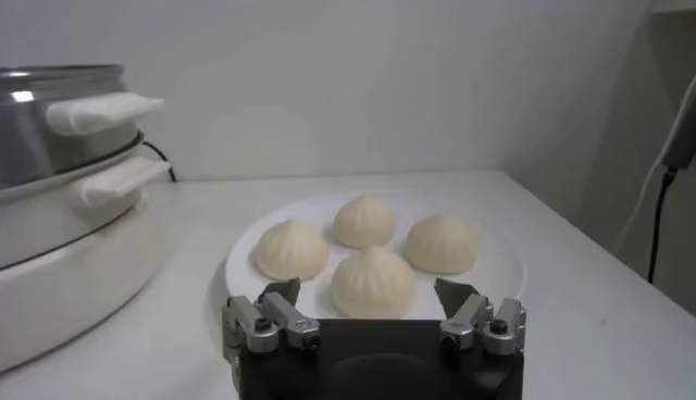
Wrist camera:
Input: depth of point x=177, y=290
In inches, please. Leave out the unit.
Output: 15.6
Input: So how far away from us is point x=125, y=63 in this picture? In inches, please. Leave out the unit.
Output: 23.4
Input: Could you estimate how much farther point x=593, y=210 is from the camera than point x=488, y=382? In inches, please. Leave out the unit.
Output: 23.7
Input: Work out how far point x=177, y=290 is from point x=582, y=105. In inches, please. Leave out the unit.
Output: 27.9
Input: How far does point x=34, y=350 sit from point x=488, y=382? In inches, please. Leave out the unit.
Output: 13.9
